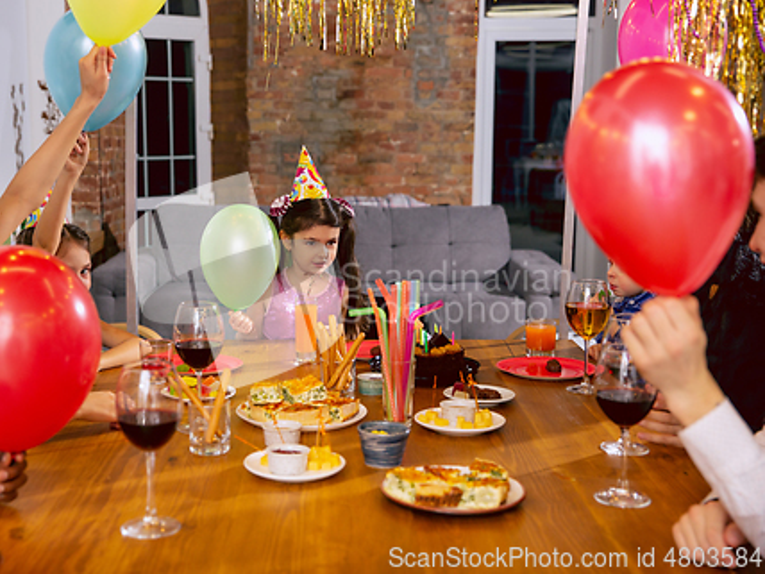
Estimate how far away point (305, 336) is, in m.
1.741
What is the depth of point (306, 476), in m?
1.112
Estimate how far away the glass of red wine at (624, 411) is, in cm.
106.1
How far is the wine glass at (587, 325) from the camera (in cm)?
164.5
